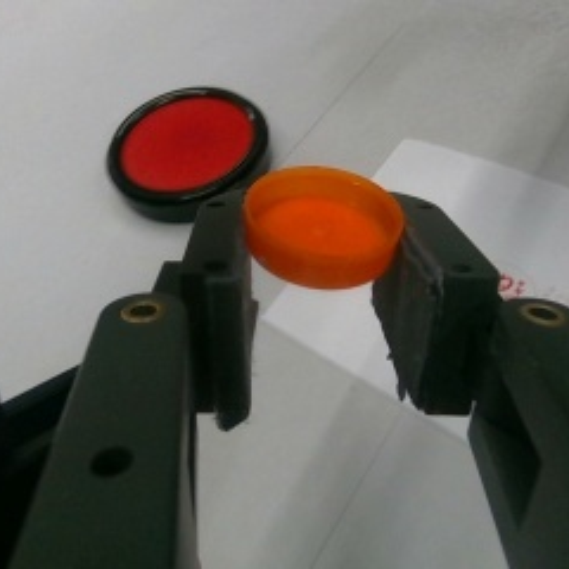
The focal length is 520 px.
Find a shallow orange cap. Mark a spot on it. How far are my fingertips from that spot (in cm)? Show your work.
Where the fingertips would meet: at (302, 262), depth ≈ 10.8 cm
Shallow orange cap: at (323, 219), depth ≈ 8.3 cm
Forward = object depth - fingertip depth = 8.3 - 10.8 = -2.5 cm
Right of the fingertips ≈ 0.2 cm
Down from the fingertips ≈ -0.6 cm
Total distance = √(forward² + right² + down²) = √((-2.5)² + 0.2² + (-0.6)²) = 2.6 cm
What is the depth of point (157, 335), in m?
0.065
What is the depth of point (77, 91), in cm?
26.3
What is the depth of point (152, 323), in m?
0.067
